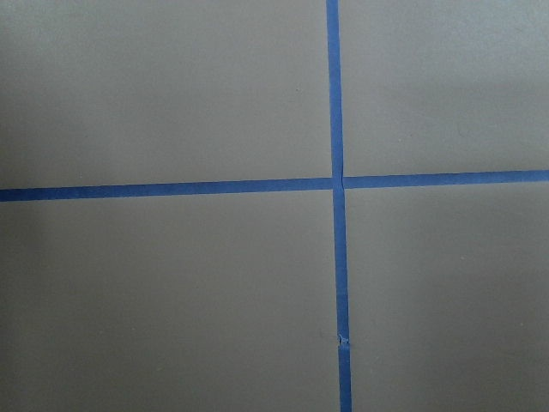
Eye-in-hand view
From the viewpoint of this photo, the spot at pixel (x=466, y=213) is 13.5 in away.
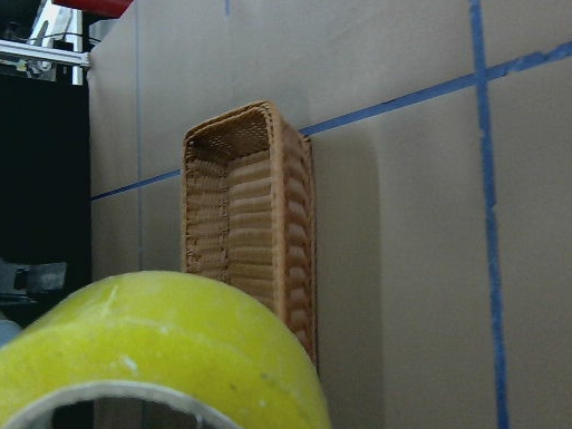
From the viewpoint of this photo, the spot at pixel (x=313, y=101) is 22.9 in away.
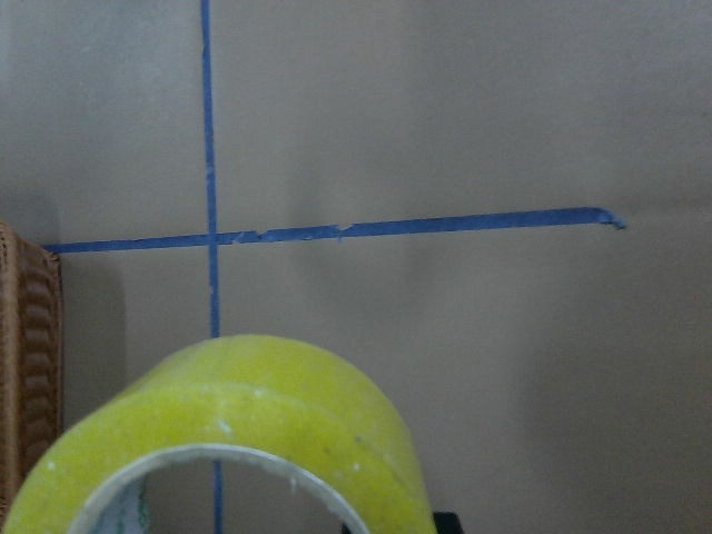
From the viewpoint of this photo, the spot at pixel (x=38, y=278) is 20.6 in away.
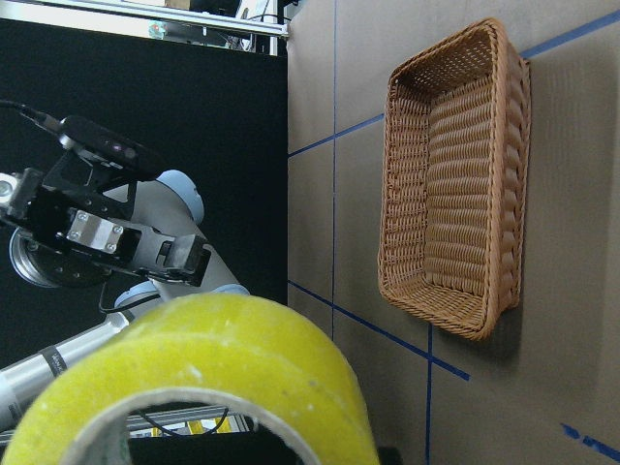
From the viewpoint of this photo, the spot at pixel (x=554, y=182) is 18.4 in away.
